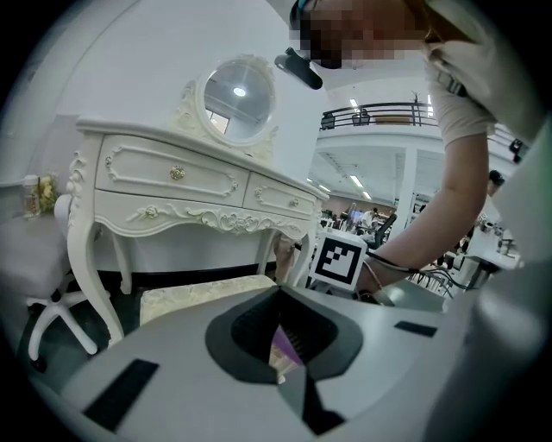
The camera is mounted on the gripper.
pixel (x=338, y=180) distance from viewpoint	495.4 cm
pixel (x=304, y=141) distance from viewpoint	101.6 cm
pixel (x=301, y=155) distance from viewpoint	103.4 cm
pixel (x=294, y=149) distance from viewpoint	96.1 cm
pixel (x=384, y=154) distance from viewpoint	215.6 cm
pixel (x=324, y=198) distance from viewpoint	65.2 cm
